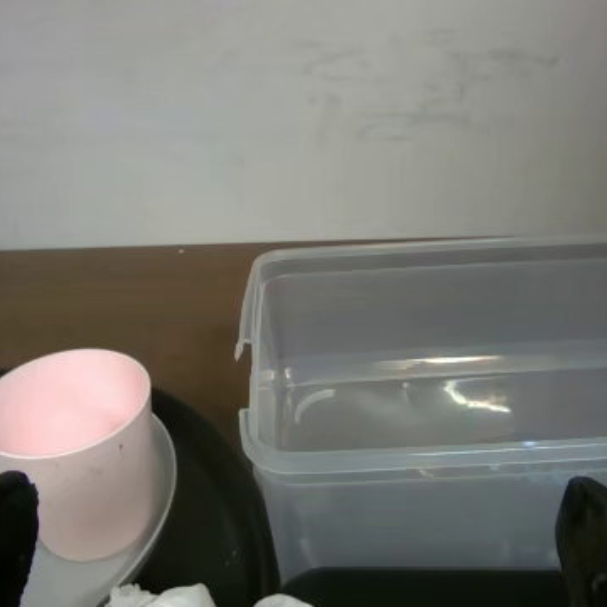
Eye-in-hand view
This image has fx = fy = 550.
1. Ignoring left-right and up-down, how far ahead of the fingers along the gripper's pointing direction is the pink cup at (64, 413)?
16.2 cm.
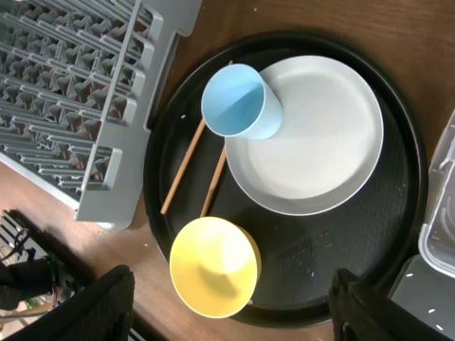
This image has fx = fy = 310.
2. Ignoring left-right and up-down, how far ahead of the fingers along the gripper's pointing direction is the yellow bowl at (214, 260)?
25.5 cm.
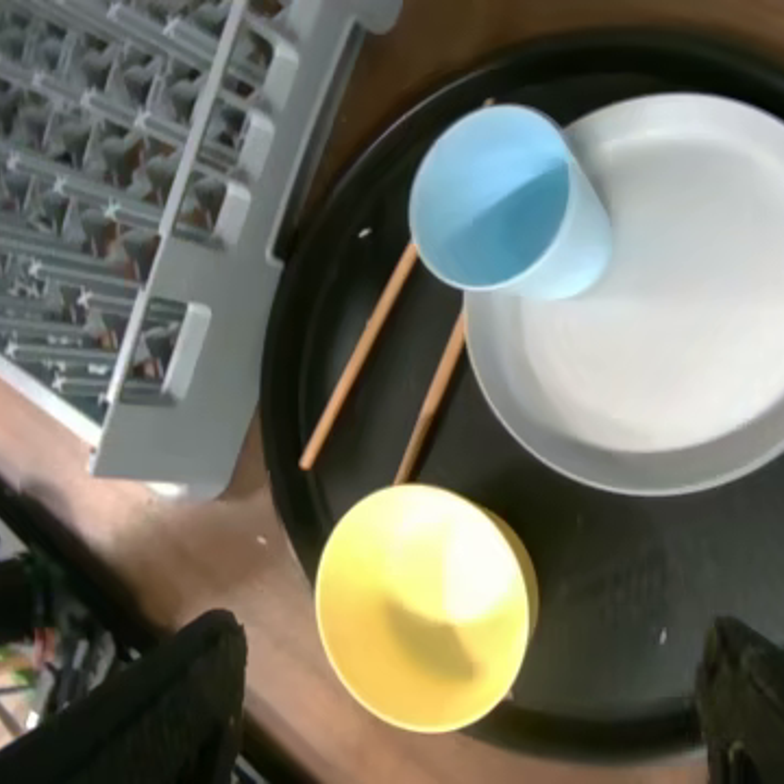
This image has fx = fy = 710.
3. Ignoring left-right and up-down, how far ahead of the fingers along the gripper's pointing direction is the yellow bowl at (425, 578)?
24.1 cm.
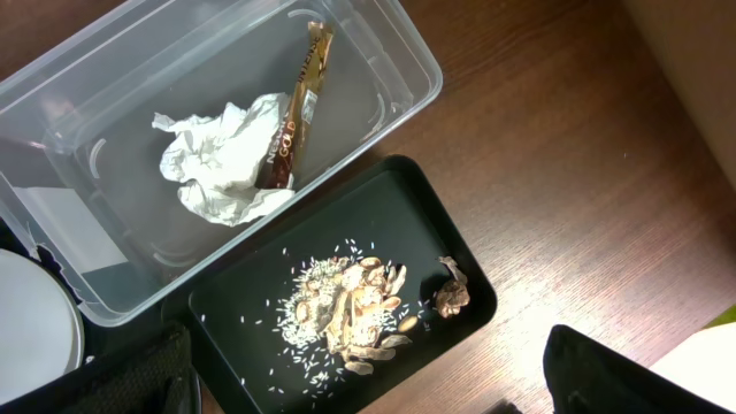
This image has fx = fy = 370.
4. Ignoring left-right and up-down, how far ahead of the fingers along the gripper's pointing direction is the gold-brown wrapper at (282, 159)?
24.7 cm.
